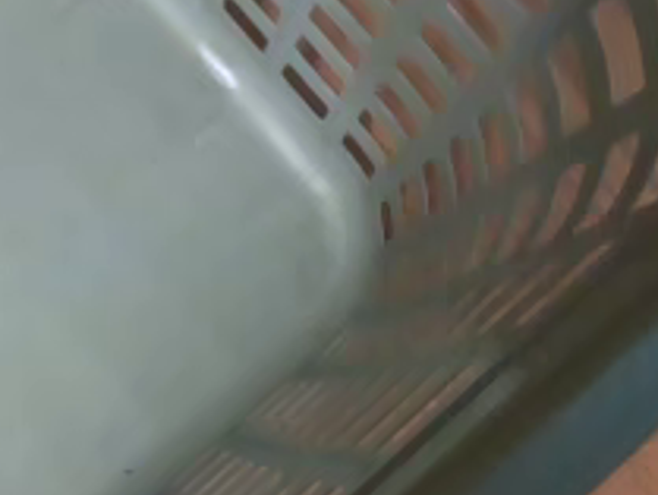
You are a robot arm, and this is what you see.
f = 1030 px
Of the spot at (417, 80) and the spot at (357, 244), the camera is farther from the spot at (357, 244).
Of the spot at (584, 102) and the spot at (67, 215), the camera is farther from the spot at (67, 215).
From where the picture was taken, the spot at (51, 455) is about 0.39 meters away.
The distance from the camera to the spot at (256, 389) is 0.41 meters.
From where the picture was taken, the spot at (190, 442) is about 0.40 meters away.
